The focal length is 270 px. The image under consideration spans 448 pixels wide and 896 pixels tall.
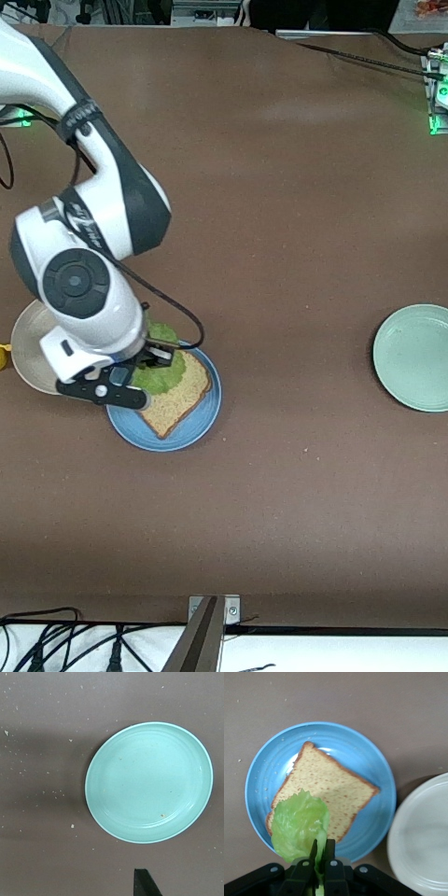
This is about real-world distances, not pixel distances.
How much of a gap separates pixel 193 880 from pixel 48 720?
39.3cm

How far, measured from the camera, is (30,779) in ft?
1.359

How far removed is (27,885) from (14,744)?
0.262 metres

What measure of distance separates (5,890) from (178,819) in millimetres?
336

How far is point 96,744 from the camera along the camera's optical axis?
414 millimetres

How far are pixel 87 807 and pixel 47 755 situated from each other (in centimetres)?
11.0

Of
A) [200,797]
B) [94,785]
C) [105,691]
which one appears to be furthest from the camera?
[200,797]

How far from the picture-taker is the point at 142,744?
0.420m

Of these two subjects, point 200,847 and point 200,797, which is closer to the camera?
point 200,797

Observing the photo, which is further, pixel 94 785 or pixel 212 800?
pixel 212 800

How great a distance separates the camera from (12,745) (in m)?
0.392

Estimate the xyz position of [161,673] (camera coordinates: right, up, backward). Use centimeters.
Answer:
(7.1, 16.2, -39.6)

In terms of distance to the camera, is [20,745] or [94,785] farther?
[94,785]

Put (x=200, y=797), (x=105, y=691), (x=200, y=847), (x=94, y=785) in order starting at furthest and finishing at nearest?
(x=200, y=847) > (x=200, y=797) > (x=94, y=785) > (x=105, y=691)

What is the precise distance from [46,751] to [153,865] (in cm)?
28.3

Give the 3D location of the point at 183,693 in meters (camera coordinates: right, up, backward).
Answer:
(0.105, 0.135, -0.411)

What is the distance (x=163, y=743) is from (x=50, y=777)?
0.183m

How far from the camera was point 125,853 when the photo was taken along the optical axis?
48.8cm

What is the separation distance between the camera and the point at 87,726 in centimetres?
40.3

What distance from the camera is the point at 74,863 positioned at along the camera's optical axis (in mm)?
478

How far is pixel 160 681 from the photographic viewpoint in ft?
1.312

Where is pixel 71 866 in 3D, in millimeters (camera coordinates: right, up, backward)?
(-74, -148, -479)

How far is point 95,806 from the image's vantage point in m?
0.433
